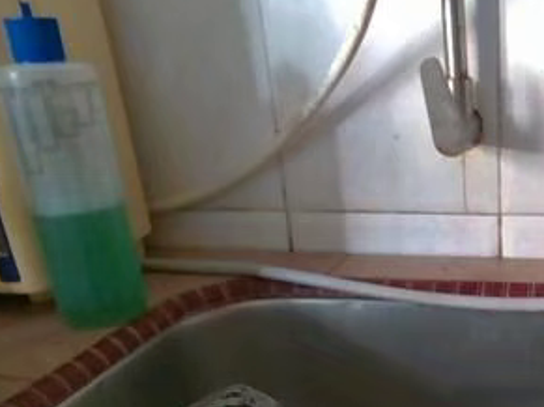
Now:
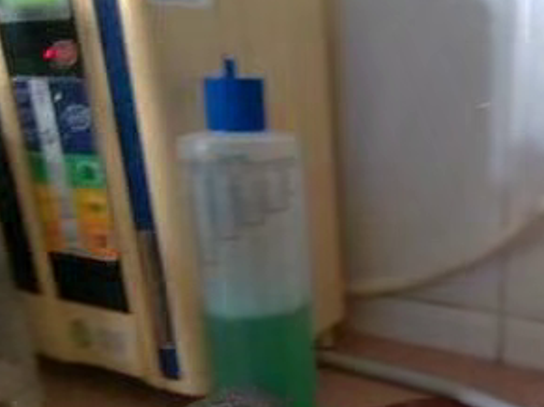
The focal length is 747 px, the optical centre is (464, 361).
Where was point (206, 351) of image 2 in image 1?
[41, 250]
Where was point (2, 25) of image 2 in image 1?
out of view
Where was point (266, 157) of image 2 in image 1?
[71, 81]
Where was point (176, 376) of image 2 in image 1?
[15, 278]
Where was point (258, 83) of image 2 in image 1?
[54, 21]
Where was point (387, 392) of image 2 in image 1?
[200, 279]
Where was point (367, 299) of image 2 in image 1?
[169, 215]
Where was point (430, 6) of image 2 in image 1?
out of view
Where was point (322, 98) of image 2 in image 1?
[103, 39]
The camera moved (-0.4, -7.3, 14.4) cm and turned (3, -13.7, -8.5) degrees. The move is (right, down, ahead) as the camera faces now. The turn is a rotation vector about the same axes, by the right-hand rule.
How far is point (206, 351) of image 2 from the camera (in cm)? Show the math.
Same point in image 1: (41, 250)
Lens distortion: small
Corrected for the turn = (41, 250) rotated by (-3, 13.7, 8.5) degrees = (269, 256)
Shift in y = 256 - 351 = -95 px
Pixels from centre = 256 - 361 = -105 px
Depth = (focal length * move down - pixels from centre * move ahead) / shift = (747 * (-7.3) - (-105) * 14.4) / (-95) = (-5453.1 - (-1512)) / (-95) = -3941.1 / (-95) = 41.5 cm
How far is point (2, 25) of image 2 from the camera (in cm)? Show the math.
Same point in image 1: out of view, so can't triangulate
Depth by eye ~ 39.7 cm
